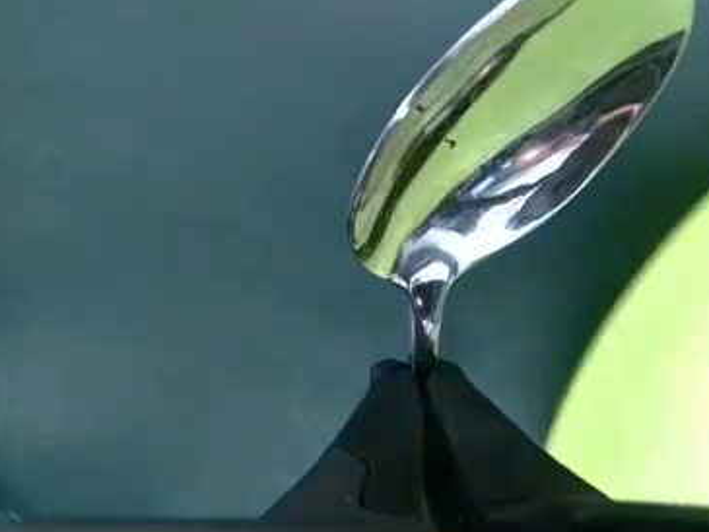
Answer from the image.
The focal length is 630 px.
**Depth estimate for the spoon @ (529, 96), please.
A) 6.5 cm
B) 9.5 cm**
B

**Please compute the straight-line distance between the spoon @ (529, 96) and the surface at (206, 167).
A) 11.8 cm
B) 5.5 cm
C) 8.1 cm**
C

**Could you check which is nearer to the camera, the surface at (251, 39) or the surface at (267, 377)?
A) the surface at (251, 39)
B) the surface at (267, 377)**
A

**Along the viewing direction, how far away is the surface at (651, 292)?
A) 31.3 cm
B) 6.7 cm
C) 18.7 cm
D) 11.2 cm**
D

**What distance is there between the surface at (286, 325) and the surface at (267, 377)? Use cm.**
1.7 cm

